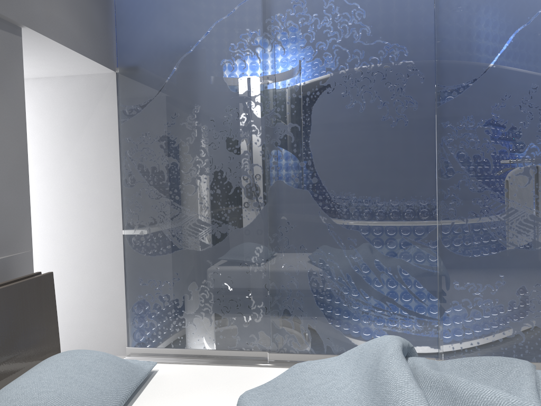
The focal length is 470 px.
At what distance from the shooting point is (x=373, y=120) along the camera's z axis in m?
2.95

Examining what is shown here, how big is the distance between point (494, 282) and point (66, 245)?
288 centimetres

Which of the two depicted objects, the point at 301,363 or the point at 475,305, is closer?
the point at 301,363

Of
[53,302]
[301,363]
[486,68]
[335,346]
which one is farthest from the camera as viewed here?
[335,346]

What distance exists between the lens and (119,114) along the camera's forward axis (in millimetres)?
3284

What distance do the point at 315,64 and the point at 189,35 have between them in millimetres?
871

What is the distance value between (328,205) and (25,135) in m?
1.77

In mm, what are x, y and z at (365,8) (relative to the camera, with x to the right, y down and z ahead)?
(592, -1211, 2923)

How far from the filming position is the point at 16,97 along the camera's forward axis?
2259 millimetres

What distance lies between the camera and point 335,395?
1.64 meters

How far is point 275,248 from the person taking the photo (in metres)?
3.09

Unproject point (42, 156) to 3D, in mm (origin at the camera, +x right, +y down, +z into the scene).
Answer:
(-1640, -332, 3370)

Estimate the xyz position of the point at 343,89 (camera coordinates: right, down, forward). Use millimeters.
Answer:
(463, -721, 2967)

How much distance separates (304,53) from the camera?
3.00 m

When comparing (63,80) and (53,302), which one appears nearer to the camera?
(53,302)

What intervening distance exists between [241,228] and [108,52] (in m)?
1.48

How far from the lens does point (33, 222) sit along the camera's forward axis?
3406mm

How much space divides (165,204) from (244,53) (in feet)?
3.75

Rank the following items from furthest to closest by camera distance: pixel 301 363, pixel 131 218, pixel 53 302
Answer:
pixel 131 218, pixel 53 302, pixel 301 363

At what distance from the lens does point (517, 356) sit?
2854 mm

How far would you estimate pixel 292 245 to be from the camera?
3064 mm

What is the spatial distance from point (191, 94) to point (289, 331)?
171 cm

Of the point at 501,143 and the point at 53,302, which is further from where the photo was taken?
the point at 501,143
